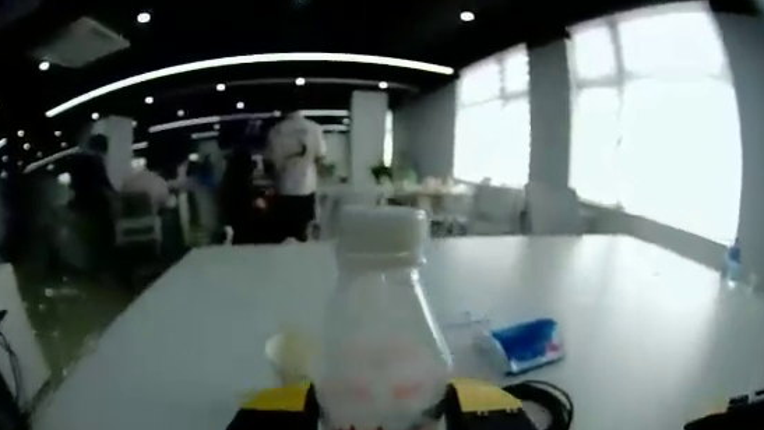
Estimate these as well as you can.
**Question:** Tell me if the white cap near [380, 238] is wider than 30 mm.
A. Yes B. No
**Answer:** B

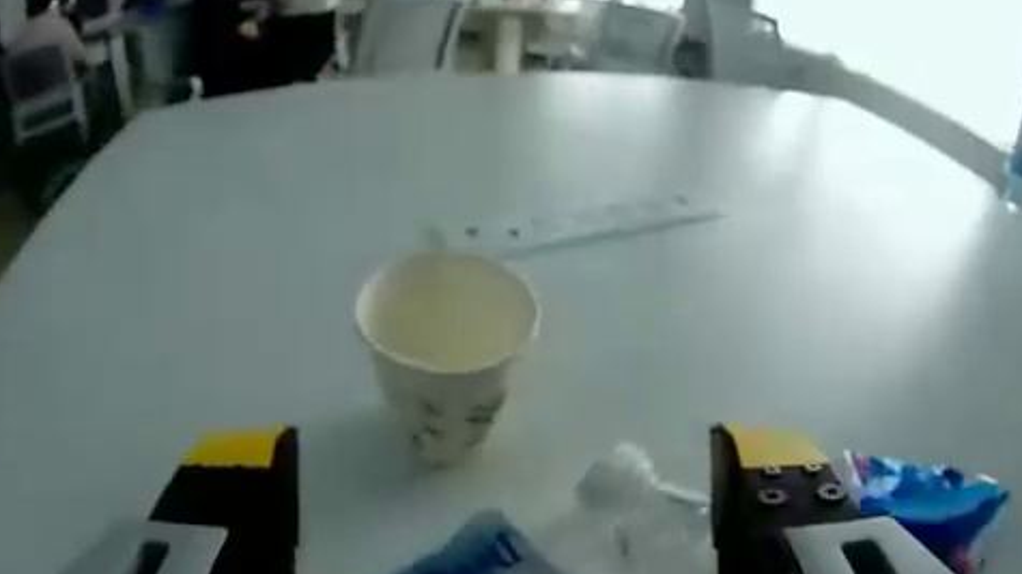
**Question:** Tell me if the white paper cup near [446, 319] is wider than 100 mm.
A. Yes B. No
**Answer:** B

